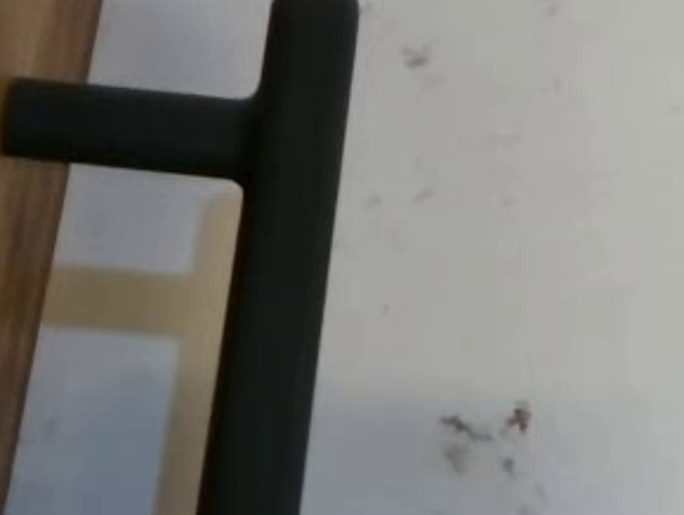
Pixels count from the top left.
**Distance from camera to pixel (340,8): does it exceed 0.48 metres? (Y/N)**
N

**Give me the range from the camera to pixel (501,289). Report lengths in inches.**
That's 11.4 inches.

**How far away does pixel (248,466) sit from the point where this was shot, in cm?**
Roughly 19.7 centimetres from the viewpoint.

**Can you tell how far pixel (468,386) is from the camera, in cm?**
The camera is 28.1 centimetres from pixel (468,386).

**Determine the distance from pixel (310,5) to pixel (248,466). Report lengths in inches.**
About 3.0 inches apart.

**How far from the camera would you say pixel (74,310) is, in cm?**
Estimated at 28.5 centimetres.

